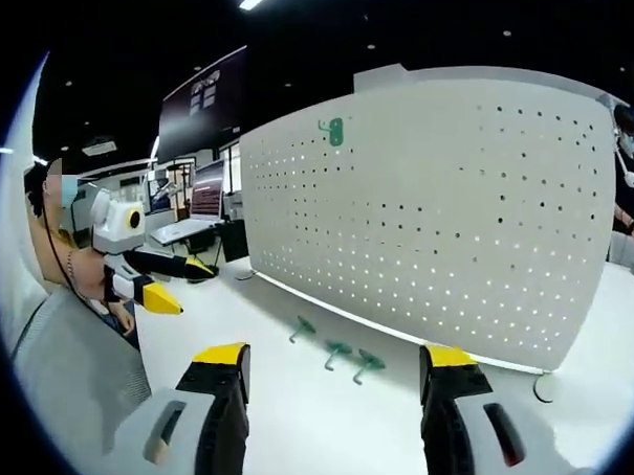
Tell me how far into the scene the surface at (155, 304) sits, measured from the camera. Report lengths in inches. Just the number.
7.0
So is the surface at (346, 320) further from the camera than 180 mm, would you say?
yes
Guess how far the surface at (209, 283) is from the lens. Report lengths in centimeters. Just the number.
54.6
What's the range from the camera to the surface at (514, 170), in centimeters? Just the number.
15.9
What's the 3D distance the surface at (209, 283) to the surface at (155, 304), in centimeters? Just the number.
39.3
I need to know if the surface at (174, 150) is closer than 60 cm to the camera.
no
